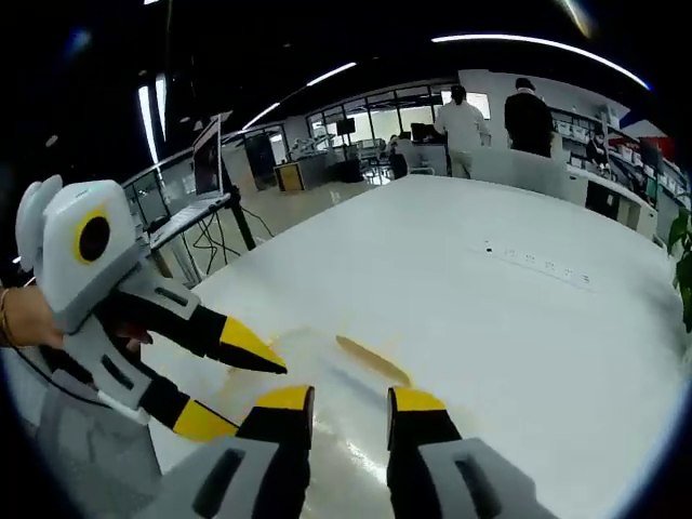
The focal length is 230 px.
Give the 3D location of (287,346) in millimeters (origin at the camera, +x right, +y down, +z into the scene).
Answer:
(-73, 86, 265)

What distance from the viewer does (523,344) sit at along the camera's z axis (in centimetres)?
19.1

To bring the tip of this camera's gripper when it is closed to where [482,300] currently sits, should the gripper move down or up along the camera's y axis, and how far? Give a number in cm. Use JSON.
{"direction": "up", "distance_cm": 2.4}

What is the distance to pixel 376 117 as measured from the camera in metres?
4.438

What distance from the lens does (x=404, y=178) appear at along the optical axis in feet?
3.130

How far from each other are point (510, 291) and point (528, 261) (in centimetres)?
10.6

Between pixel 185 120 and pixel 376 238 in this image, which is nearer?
pixel 376 238

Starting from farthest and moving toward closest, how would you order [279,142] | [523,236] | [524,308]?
[279,142], [523,236], [524,308]

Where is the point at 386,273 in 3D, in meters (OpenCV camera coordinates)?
(0.063, -0.005, 0.356)

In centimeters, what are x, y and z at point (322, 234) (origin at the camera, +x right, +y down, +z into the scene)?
(-5.7, -10.2, 54.0)

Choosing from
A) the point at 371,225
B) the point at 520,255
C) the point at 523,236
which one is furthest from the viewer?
the point at 371,225

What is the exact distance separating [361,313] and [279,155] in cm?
598.1

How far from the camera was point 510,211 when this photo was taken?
0.493 m

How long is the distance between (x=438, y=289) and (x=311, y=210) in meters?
2.951

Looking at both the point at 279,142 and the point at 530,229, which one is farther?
the point at 279,142

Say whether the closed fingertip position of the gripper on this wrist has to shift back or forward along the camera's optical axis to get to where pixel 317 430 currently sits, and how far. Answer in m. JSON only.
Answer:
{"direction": "forward", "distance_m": 0.044}

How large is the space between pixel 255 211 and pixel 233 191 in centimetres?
348.5

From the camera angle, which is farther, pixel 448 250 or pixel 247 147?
pixel 247 147

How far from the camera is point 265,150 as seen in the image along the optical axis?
4.833 m

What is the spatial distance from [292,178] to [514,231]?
446.0cm

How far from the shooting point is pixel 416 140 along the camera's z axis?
363.1 cm

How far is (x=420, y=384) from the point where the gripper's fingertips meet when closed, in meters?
0.101

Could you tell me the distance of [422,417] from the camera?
77 millimetres

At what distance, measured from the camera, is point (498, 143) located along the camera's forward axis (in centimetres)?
269.5

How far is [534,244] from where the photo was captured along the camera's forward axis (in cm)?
34.3

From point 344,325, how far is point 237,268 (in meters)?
0.329

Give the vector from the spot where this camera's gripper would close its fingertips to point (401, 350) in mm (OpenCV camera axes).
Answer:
(48, 25, 103)
